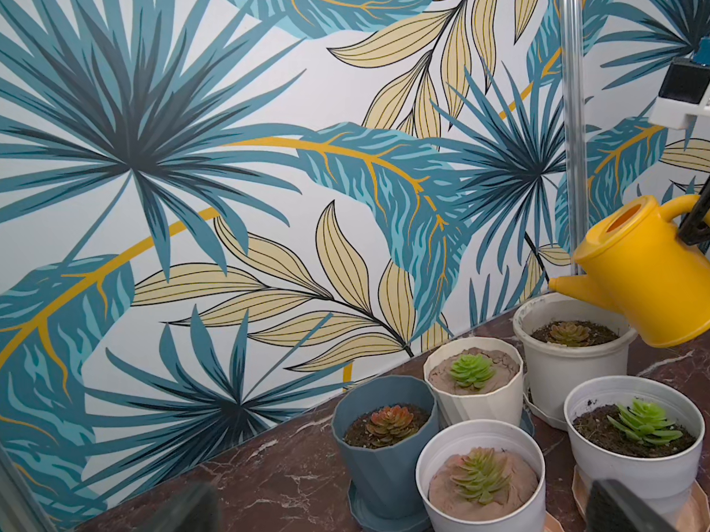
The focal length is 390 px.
1. How much more forward travel do the fingers need to be level with the yellow watering can in centimetres? A rough figure will do. Tell me briefly.
27 centimetres in the pointing direction.
2. Looking at the image, how far left or right of the fingertips is the yellow watering can in centimetres? A rough figure will do. Tell me briefly.
Looks like 24 centimetres to the right.
